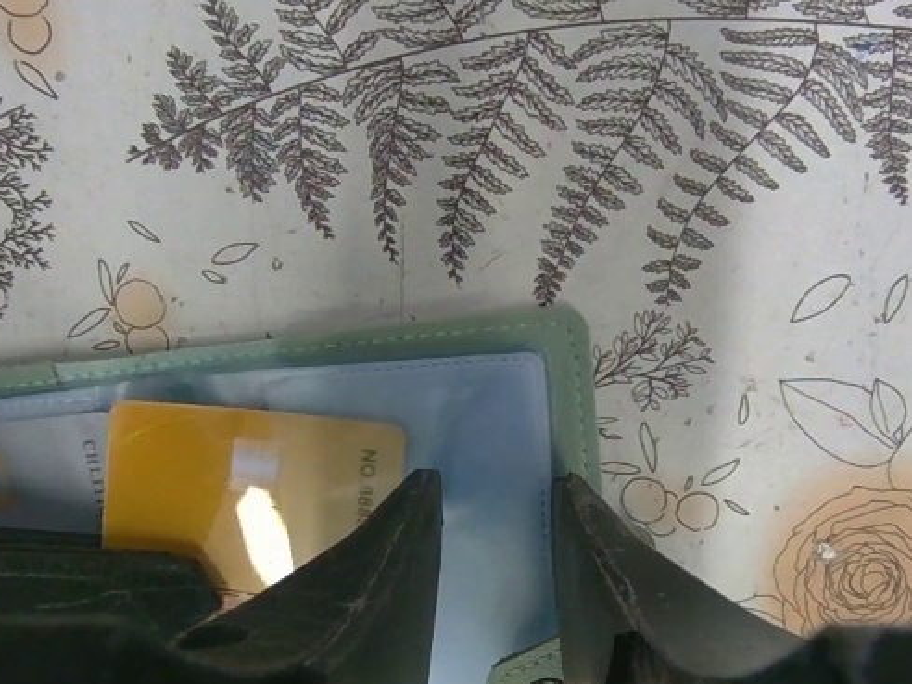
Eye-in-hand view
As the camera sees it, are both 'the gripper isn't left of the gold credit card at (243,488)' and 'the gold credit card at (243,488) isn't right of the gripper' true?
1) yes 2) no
1
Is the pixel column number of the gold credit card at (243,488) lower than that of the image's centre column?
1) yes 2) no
1
